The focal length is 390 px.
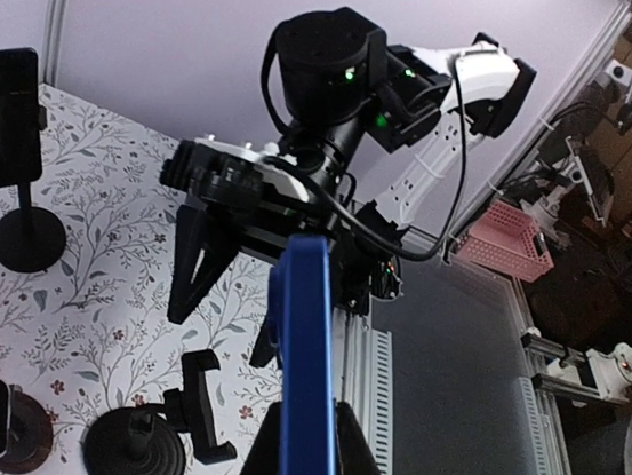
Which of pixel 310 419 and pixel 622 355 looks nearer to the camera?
pixel 310 419

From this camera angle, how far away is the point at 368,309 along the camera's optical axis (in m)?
0.654

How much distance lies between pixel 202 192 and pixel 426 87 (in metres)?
0.210

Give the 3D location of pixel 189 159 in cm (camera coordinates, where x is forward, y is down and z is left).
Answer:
(17.2, -3.6, 5.9)

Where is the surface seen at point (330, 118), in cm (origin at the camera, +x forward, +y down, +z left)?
(25.3, -7.9, -1.0)

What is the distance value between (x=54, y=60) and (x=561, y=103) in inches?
43.38

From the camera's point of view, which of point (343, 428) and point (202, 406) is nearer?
point (343, 428)

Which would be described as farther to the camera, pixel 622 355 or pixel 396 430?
pixel 622 355

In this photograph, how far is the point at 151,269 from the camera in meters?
0.523

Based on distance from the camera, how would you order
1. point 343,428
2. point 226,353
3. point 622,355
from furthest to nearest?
point 622,355 → point 226,353 → point 343,428

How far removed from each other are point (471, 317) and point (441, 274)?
0.120m

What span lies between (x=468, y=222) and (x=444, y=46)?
1.333 ft

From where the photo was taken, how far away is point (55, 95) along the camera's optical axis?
0.671 meters

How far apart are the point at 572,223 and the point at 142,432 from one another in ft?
16.220

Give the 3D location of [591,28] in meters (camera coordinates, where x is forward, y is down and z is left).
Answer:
(0.548, -0.396, -0.538)

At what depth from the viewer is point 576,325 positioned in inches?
88.98

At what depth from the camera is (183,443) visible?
1.220ft

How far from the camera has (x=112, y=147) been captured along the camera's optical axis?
650 millimetres

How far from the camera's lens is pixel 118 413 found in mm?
360

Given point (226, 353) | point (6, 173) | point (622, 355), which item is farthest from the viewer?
point (622, 355)

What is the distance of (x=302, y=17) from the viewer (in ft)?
0.737

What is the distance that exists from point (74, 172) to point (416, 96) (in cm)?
56.5

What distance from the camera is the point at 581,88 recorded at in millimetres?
617
